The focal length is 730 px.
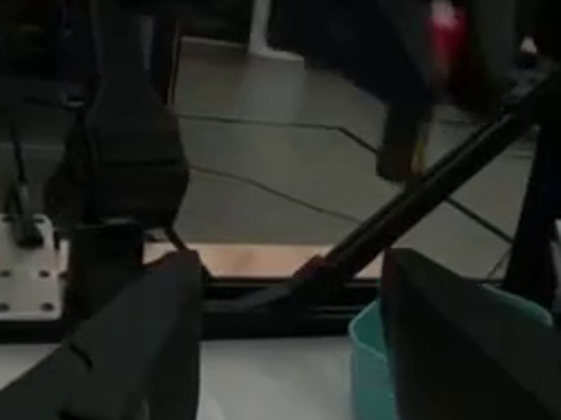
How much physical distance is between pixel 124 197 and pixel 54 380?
0.41m

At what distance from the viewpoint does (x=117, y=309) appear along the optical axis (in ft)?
0.27

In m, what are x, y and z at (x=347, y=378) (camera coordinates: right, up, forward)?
(0.046, -0.119, 0.529)

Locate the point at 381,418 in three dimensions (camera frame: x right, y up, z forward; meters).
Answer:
(0.061, -0.129, 0.466)

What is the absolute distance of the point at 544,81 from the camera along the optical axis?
0.57m

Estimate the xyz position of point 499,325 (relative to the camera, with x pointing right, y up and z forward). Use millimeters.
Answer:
(23, -12, 81)

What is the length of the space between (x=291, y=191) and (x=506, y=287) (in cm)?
271.0

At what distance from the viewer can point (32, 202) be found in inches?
24.70

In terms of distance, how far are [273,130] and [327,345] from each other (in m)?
3.84

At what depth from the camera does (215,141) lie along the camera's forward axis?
3.92 m

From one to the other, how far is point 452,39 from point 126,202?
330mm

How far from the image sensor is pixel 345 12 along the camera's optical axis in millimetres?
186

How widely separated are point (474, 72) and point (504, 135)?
1.404 ft

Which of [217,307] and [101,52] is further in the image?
[217,307]

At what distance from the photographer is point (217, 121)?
431.4 cm

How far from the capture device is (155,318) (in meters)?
0.08

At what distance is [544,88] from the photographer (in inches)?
22.61

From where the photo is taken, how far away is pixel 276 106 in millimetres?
4760

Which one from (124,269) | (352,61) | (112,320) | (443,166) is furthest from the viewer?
(443,166)

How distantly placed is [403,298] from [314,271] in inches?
18.75

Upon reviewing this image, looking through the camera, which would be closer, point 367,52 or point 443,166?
point 367,52

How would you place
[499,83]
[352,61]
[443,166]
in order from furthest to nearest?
[443,166] > [352,61] > [499,83]
